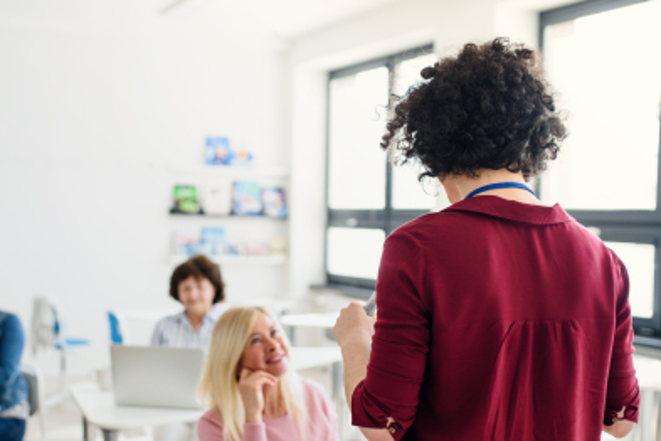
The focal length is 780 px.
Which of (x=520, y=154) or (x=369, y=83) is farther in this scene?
(x=369, y=83)

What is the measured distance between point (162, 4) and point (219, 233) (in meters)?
2.03

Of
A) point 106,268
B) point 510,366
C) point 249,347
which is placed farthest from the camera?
point 106,268

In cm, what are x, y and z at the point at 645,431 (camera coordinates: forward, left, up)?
(413, -162, -109)

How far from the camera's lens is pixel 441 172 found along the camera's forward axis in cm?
125

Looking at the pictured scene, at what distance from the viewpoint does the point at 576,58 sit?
16.5 feet

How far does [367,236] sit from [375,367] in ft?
19.0

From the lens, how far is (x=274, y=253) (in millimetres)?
7299

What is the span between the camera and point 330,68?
7346mm

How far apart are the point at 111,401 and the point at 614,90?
3412mm

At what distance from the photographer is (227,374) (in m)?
2.24

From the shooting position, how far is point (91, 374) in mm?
6579

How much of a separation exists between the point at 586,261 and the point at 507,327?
0.17m

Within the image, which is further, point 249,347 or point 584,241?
point 249,347

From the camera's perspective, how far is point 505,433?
1100mm

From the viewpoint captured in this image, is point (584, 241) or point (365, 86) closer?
point (584, 241)

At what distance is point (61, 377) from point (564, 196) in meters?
3.84

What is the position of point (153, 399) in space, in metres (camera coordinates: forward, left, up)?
(2.81, 0.65, -0.66)

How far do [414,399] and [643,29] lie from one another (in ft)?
13.4

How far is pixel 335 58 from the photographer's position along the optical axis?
6847mm

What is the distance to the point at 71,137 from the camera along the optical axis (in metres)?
6.41

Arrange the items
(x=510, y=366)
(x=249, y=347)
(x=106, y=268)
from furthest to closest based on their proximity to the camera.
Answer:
(x=106, y=268), (x=249, y=347), (x=510, y=366)

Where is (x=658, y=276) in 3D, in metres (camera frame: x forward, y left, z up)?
(4.44, -1.80, -0.31)
